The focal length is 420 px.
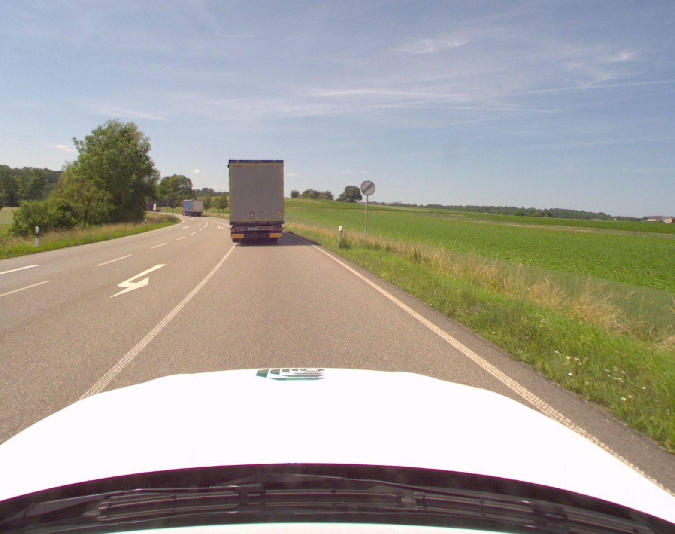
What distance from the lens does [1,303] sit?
6.64 metres

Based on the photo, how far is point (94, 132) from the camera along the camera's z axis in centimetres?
4619

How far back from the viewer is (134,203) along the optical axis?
55.5 m

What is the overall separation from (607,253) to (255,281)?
3872 cm

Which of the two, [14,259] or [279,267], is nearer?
[279,267]

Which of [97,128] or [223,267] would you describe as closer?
[223,267]

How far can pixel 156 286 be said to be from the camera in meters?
8.66

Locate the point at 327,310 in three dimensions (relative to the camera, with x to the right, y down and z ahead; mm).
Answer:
(-214, 651, 6707)

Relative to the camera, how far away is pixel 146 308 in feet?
20.7

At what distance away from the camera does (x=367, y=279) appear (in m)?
9.82

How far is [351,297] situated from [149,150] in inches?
2165

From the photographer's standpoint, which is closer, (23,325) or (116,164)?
(23,325)

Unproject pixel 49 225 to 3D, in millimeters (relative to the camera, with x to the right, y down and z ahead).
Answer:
(-21829, -2953, 28787)

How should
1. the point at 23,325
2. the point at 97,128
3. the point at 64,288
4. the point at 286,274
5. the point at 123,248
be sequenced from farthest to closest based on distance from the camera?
the point at 97,128 → the point at 123,248 → the point at 286,274 → the point at 64,288 → the point at 23,325

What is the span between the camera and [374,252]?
14.8m

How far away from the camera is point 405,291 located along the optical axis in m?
8.45

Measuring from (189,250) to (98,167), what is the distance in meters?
41.5

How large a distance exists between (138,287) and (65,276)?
2.63 meters

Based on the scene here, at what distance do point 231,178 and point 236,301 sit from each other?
472 inches

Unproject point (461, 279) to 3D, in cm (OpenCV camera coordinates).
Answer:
(268, 23, 982)

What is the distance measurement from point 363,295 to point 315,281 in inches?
72.6

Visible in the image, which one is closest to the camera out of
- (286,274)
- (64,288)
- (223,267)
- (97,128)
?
(64,288)

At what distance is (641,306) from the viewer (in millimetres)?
13560
